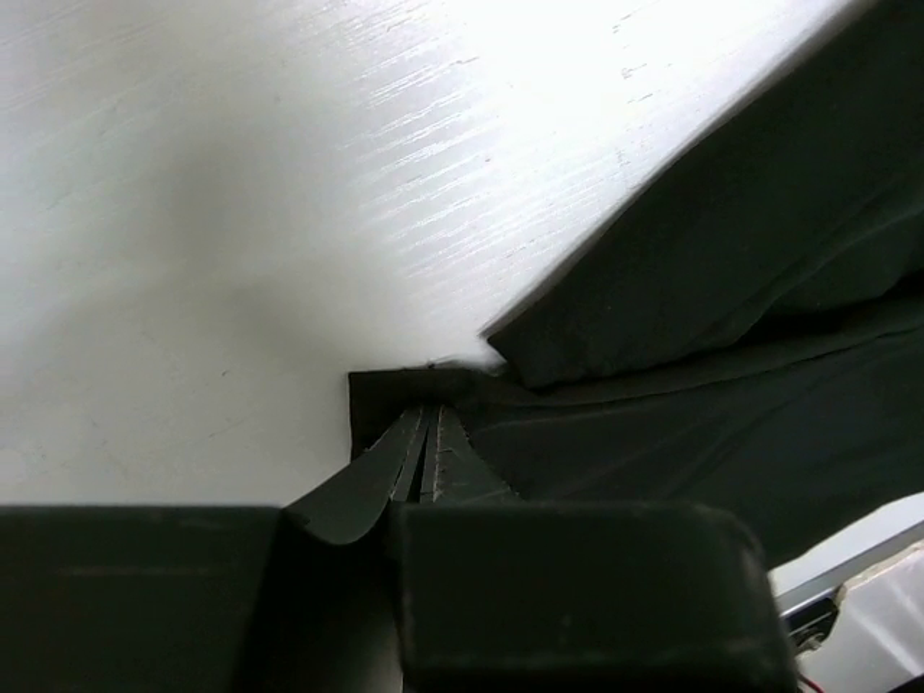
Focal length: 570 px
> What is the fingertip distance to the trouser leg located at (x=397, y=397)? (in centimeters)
1.5 cm.
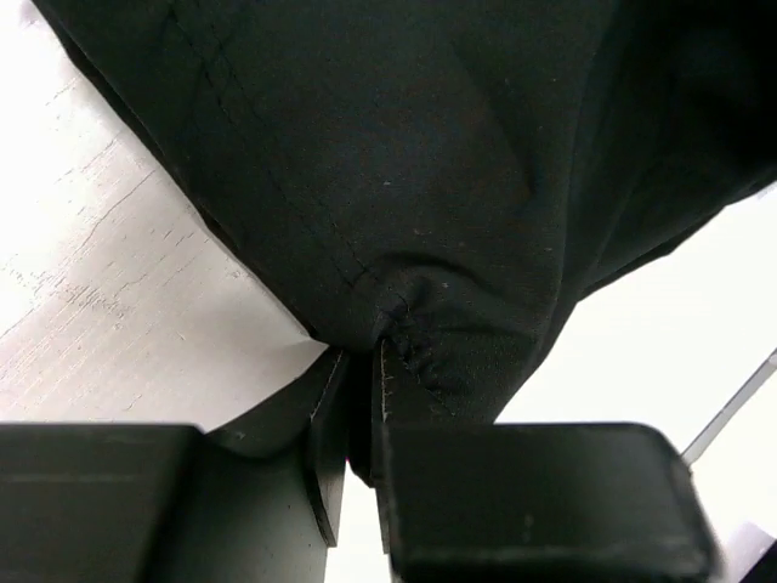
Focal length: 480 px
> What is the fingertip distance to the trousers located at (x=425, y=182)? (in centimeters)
5.4 cm.
